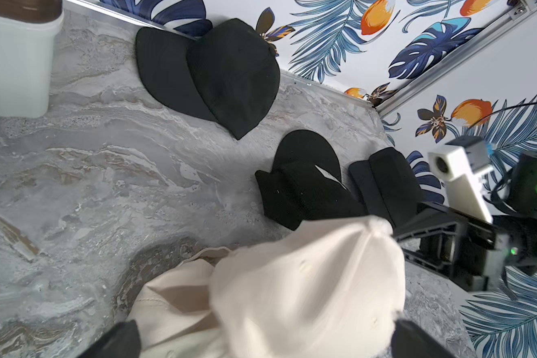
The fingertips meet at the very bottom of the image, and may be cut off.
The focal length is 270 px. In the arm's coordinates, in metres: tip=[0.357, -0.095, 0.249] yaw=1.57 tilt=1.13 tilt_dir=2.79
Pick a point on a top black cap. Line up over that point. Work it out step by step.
Top black cap: at (212, 76)
Where the gripper would land: (124, 353)
Offset right in the picture ≈ 0.030 m
Offset up in the picture ≈ 0.339 m
Picture right, in the arm's axes = (cos(yaw), sin(yaw)) = (cos(1.57), sin(1.57)) = (0.001, 1.000)
Picture up, in the arm's axes = (-sin(yaw), cos(yaw)) = (-1.000, 0.001)
Move = offset right × picture right + offset up × picture up = 0.030 × (0.001, 1.000) + 0.339 × (-1.000, 0.001) = (-0.339, 0.030) m
New position = tip + move = (0.357, -0.095) + (-0.339, 0.030) = (0.018, -0.065) m
Length of the move = √((-0.339)² + 0.030²) = 0.340 m
Lined up already (within 0.02 m)? 0.340 ≥ 0.02, so no
